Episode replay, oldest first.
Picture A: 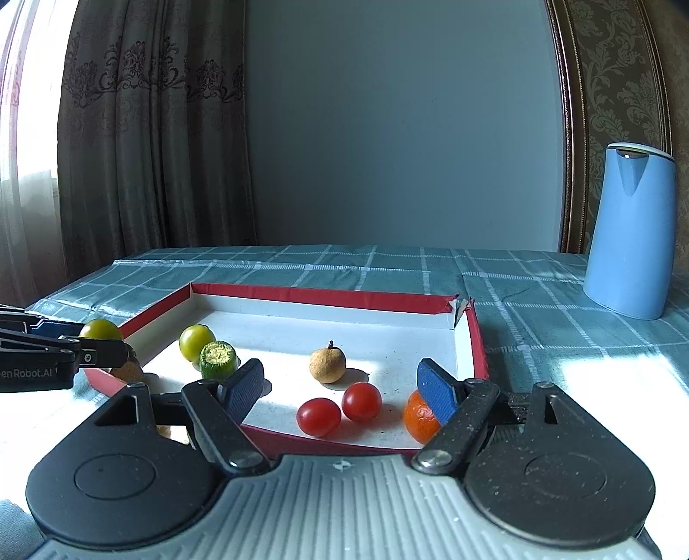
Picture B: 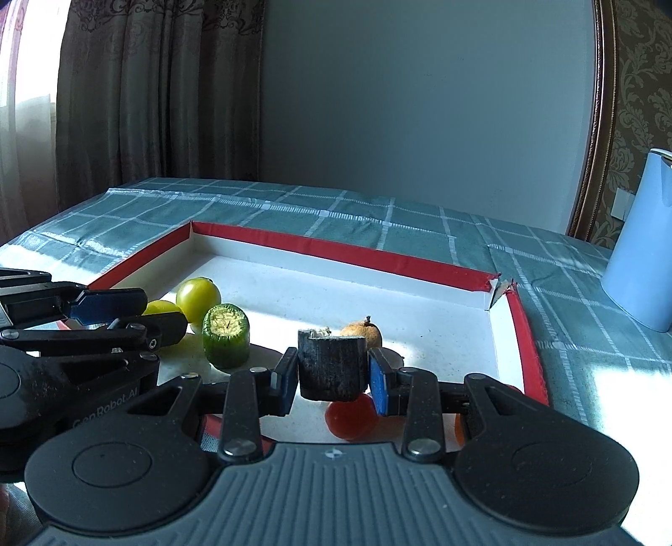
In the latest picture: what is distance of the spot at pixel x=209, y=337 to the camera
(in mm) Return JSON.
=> {"estimate_mm": 176}
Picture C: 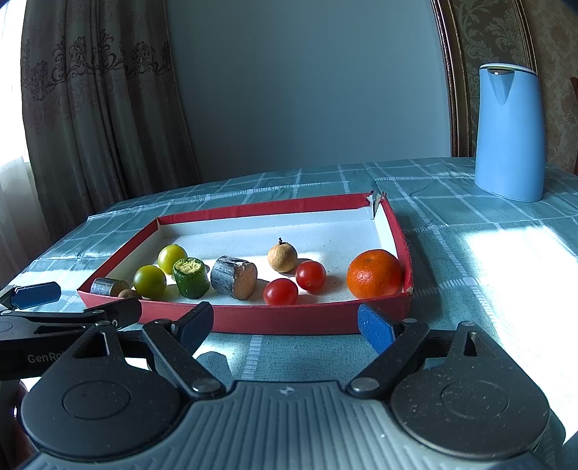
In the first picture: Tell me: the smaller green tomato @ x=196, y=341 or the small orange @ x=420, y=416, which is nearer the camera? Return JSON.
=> {"estimate": "small orange"}
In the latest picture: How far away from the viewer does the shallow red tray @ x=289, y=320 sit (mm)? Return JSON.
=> {"estimate_mm": 176}
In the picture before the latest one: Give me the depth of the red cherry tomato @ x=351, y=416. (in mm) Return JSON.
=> {"estimate_mm": 140}
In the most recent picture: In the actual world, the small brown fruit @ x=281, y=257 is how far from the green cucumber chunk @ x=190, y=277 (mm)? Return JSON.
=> {"estimate_mm": 87}
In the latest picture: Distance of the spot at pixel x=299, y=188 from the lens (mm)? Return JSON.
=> {"estimate_mm": 488}
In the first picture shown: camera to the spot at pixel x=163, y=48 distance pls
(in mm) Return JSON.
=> {"estimate_mm": 768}
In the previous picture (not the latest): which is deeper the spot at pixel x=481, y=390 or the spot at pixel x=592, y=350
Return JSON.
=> {"estimate": "spot at pixel x=592, y=350"}
